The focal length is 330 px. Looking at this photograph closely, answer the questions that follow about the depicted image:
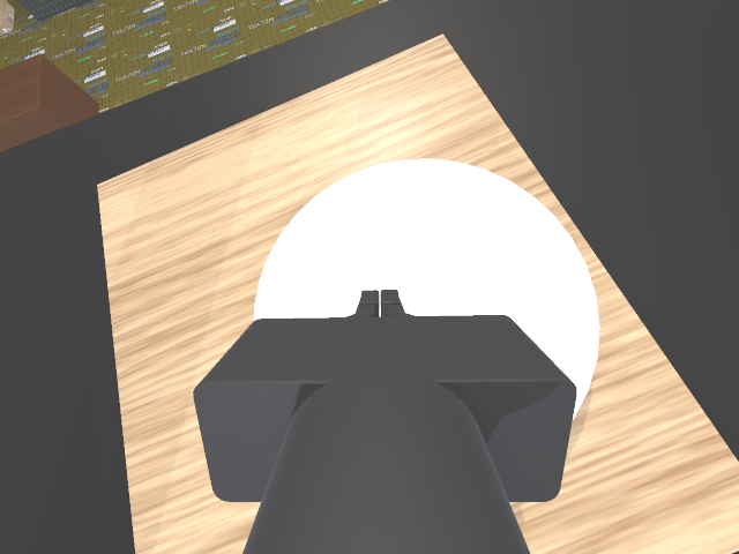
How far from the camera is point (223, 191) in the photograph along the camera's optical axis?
255 millimetres

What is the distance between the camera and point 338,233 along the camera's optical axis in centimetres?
21.7

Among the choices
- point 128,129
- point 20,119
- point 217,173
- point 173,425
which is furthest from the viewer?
point 20,119

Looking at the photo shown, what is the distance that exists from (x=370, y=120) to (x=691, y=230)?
220 millimetres

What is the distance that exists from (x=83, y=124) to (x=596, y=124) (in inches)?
16.89

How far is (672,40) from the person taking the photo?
23.7cm

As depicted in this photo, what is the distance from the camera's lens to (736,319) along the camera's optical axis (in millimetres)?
179

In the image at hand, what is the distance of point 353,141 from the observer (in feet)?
0.823

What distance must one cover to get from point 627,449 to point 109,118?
0.457 meters

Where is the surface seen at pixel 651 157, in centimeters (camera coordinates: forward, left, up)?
(21.3, -18.3, 7.7)

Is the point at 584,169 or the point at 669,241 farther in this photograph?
the point at 584,169

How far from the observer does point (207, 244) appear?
0.797 ft

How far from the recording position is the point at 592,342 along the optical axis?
165 mm

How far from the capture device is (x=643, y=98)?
227 millimetres

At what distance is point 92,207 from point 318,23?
1778 millimetres

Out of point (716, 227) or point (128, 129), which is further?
point (128, 129)

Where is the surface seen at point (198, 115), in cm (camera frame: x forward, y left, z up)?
(28.6, 14.9, 14.0)

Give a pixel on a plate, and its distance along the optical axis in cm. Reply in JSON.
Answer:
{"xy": [438, 256], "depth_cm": 20.9}
